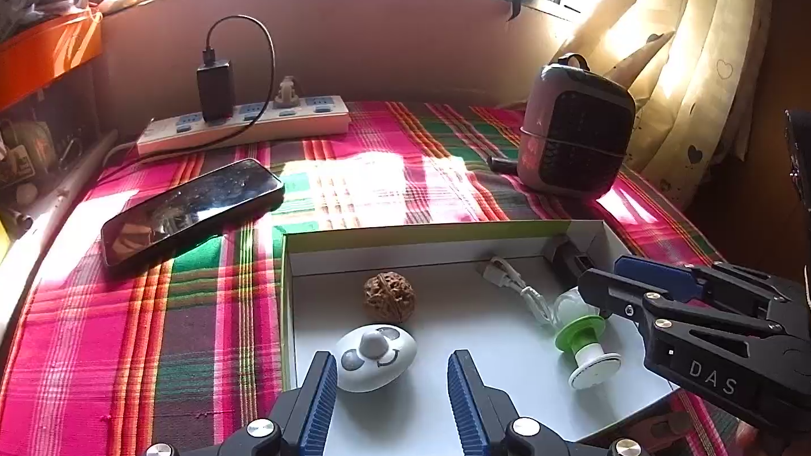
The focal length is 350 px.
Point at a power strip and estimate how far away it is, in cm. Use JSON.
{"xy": [326, 114], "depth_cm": 36.2}
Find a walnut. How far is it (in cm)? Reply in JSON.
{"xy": [389, 291], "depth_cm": 18.6}
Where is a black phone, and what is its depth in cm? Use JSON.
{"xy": [177, 220], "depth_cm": 23.5}
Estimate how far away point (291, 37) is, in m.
0.420
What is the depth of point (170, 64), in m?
0.382
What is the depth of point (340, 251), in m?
0.212
